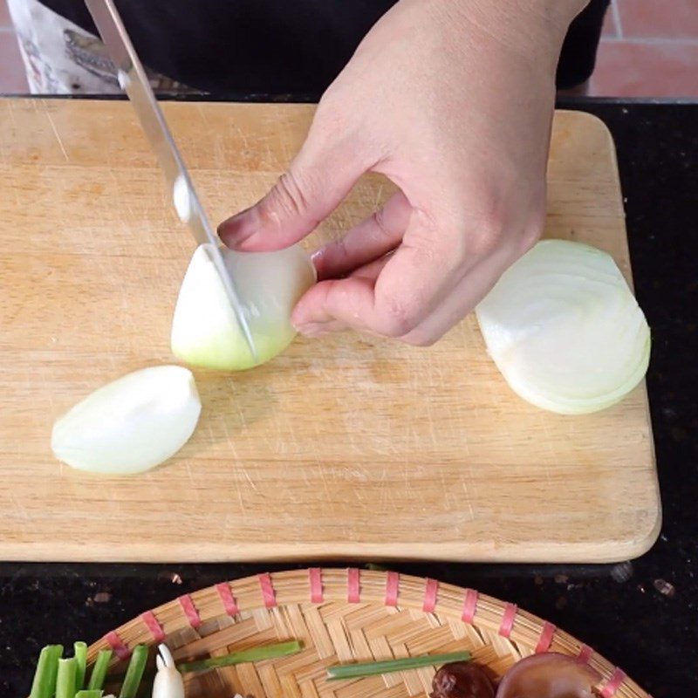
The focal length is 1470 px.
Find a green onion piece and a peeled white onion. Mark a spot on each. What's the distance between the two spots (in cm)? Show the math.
Green onion piece: pixel (393, 666), depth ~ 63.7 cm
Peeled white onion: pixel (565, 329), depth ~ 67.3 cm
Difference across the image ~ 16.7 cm
Depth difference = 67.3 - 63.7 = 3.6 cm
Distance = sqrt(difference across the image**2 + depth difference**2) = sqrt(16.7**2 + 3.6**2) = 17.1 cm
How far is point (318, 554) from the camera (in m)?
0.654
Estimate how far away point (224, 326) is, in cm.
65.2
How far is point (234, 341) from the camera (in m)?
0.657
